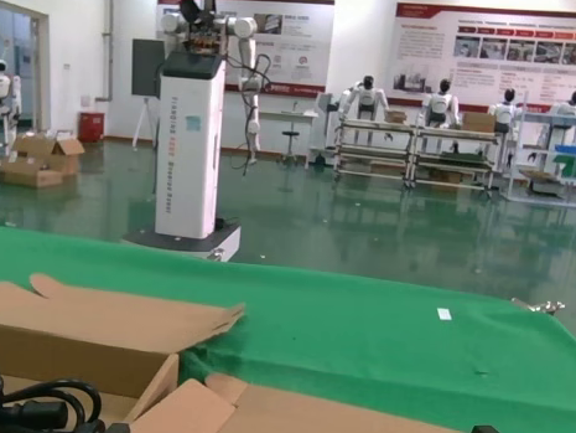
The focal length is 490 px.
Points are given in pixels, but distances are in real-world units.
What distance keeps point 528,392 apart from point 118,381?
1.392 ft

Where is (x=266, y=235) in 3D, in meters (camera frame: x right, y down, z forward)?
(-0.165, 0.144, 3.747)

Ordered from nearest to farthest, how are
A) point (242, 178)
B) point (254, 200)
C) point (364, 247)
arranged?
point (364, 247), point (254, 200), point (242, 178)

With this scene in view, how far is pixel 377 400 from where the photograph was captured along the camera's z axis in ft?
1.587

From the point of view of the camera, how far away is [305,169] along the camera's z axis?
6410 millimetres

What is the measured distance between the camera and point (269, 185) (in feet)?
17.756

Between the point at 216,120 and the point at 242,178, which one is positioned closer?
the point at 216,120

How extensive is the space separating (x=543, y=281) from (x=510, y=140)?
116.94 inches

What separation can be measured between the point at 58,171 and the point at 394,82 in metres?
4.247

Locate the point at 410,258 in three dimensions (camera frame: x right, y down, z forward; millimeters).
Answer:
(881, 305, 3539)

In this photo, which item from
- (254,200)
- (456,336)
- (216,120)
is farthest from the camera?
(254,200)

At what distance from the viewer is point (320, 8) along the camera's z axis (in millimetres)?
6320

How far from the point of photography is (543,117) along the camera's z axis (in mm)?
5754

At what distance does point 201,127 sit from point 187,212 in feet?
1.521

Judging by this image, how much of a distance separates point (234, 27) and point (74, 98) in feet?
15.947

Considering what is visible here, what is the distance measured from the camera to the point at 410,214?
4773mm

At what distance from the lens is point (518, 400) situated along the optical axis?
505mm

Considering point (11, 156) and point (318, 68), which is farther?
point (318, 68)

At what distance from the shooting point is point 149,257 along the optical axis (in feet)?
2.659

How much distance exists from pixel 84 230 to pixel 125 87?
13.134 feet

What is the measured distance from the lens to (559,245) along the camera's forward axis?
4151 mm

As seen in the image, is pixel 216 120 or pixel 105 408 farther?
pixel 216 120

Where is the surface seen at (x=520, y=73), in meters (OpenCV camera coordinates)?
(2.903, -1.778, 6.238)
